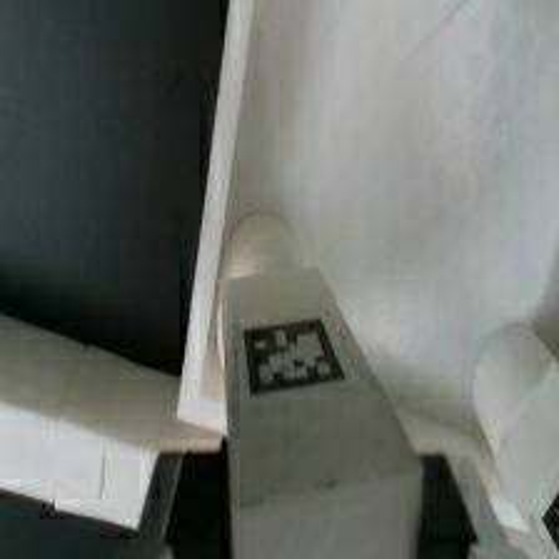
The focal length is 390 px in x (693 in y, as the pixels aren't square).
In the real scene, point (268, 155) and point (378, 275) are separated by 2.1 inches, point to point.
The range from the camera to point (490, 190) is 6.2 inches.
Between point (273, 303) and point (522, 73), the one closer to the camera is point (273, 303).
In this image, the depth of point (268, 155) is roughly 5.7 inches.
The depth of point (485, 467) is 7.1 inches.
